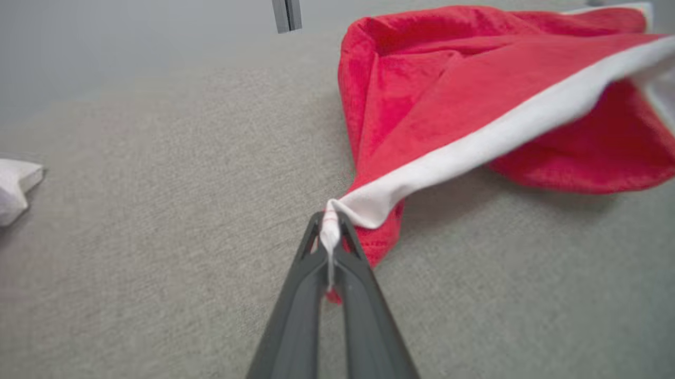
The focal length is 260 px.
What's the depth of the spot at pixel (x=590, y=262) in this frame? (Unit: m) 0.132 meters
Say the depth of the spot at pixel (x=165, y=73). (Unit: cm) 24.2 centimeters
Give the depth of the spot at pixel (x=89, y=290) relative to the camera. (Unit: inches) 4.8 inches
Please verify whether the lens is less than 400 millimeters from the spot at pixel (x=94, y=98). yes
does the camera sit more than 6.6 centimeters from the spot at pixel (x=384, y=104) yes
